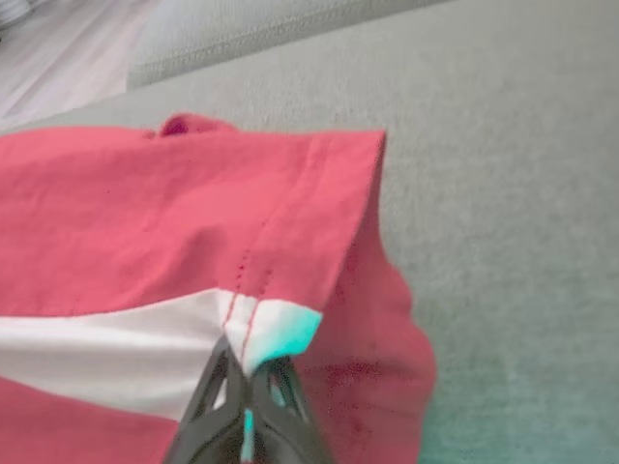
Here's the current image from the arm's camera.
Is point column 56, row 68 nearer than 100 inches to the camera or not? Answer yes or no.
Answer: Yes
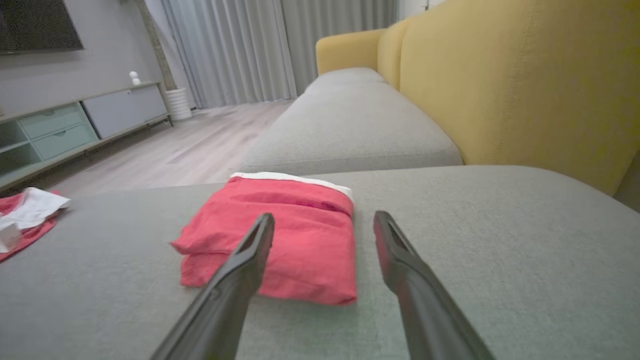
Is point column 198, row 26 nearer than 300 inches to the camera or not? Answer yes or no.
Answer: Yes
